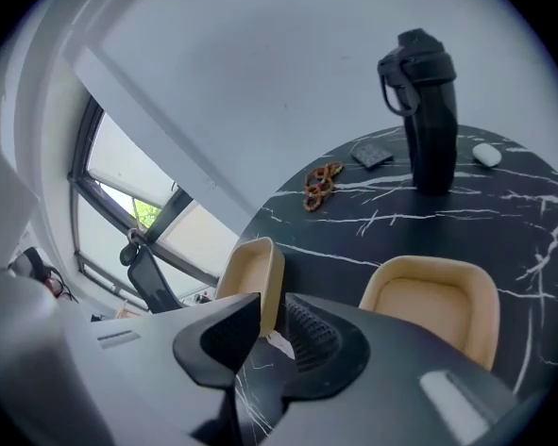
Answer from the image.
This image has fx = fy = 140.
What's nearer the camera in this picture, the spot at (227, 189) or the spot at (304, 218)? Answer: The spot at (304, 218).
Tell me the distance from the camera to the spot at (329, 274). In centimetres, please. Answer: 19.4 cm.
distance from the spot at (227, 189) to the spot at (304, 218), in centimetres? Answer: 30.1 cm.
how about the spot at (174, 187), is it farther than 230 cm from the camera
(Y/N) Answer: N.
